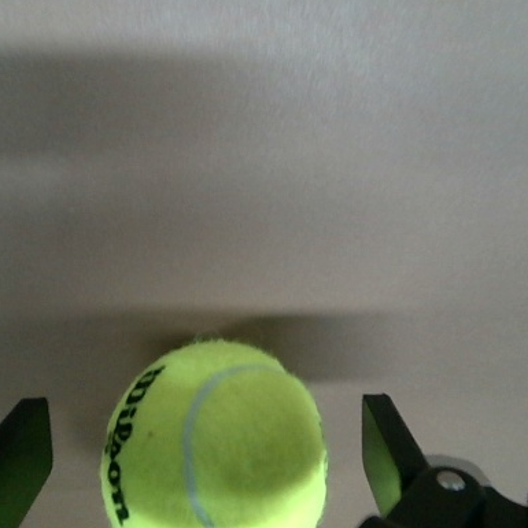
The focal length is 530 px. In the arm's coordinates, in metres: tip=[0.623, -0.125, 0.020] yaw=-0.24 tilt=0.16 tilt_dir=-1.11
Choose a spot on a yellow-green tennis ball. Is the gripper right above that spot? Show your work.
Yellow-green tennis ball: pixel (216, 456)
Going straight down, the gripper lands at: (206, 407)
Error right in the image: about 0.001 m
Error up in the image: about 0.008 m, ignoring height (the point only appears below the landing spot because of the viewpoint)
Image right, in the arm's axes = (cos(yaw), sin(yaw)) = (cos(-0.24), sin(-0.24)) = (0.971, -0.238)
Image up, in the arm's axes = (-sin(yaw), cos(yaw)) = (0.238, 0.971)
Move = error right * image right + error up * image up = 0.001 * (0.971, -0.238) + 0.008 * (0.238, 0.971) = (0.003, 0.008) m
New position = tip + move = (0.623, -0.125) + (0.003, 0.008) = (0.626, -0.117) m
Distance to move = sqrt(0.003^2 + 0.008^2) = 0.009 m
Lined up (within 0.02 m)? 0.009 < 0.02, so yes
